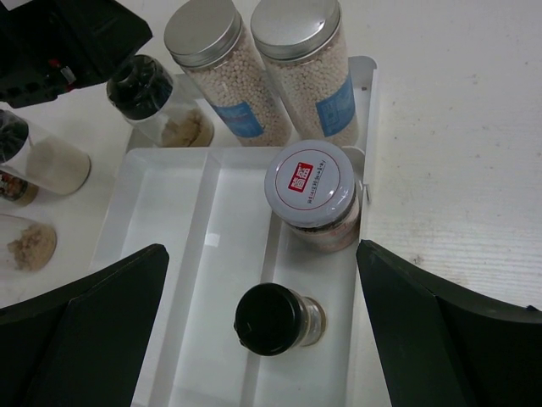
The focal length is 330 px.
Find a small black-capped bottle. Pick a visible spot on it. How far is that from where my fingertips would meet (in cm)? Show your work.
Where the fingertips would meet: at (261, 249), depth ≈ 14.9 cm
Small black-capped bottle: at (271, 319), depth ≈ 19.2 cm
Forward = object depth − fingertip depth = 19.2 − 14.9 = 4.3 cm
Right of the fingertips ≈ 0.4 cm
Down from the fingertips ≈ 4.6 cm
Total distance = √(forward² + right² + down²) = √(4.3² + 0.4² + 4.6²) = 6.3 cm
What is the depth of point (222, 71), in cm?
24.5
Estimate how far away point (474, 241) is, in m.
0.271
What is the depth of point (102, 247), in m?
0.345
